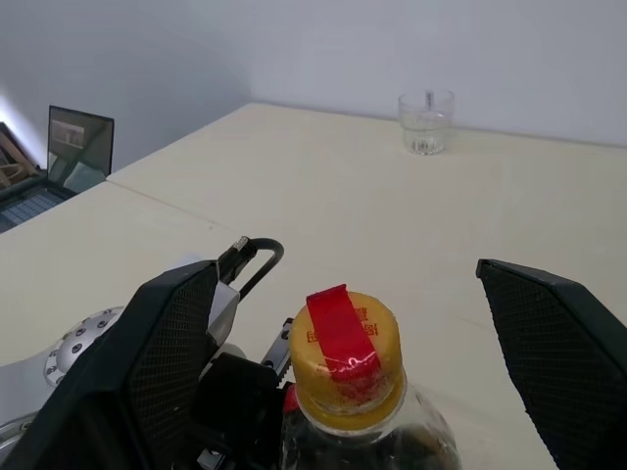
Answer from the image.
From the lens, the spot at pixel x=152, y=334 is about 0.065 metres away.
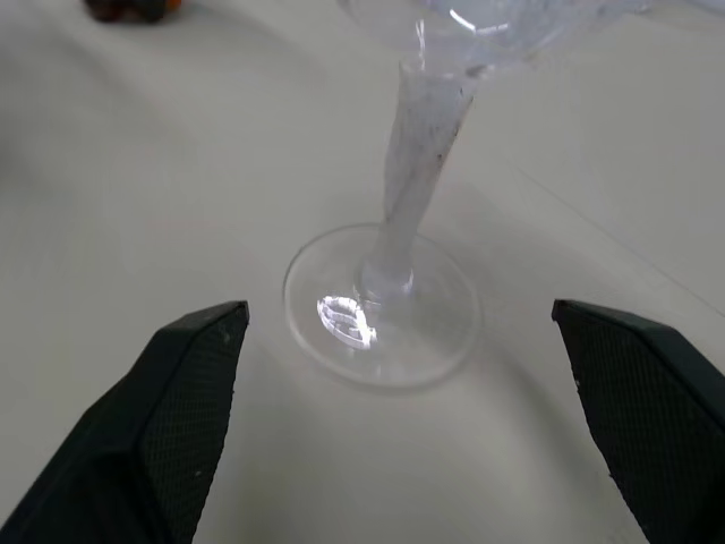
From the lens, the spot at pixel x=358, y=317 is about 0.157 metres away.
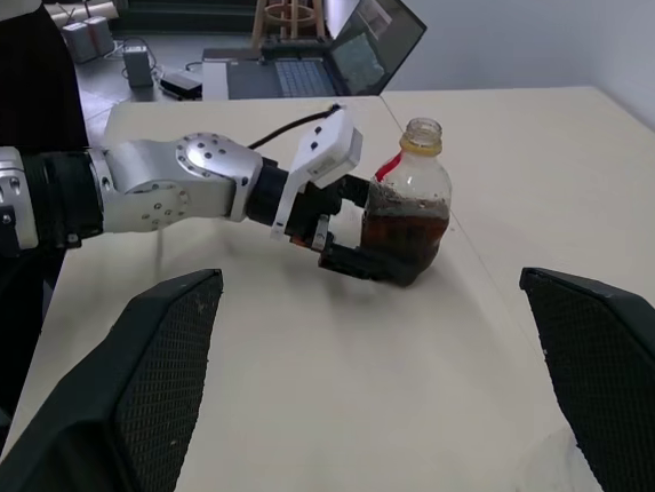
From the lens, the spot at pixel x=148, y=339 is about 0.067 metres away.
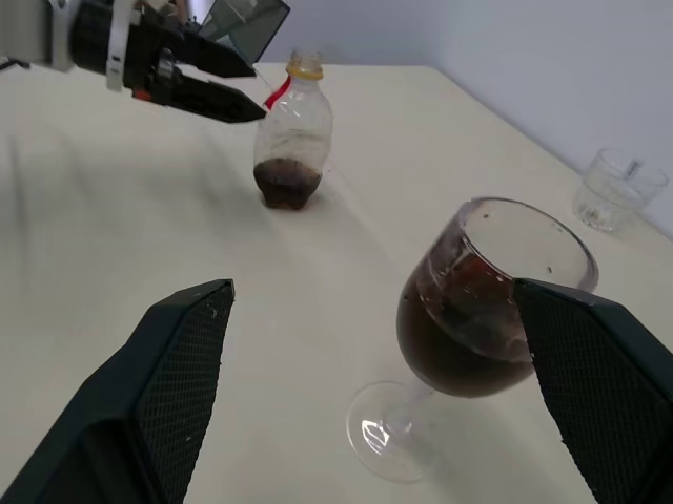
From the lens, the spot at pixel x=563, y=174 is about 0.623 metres away.
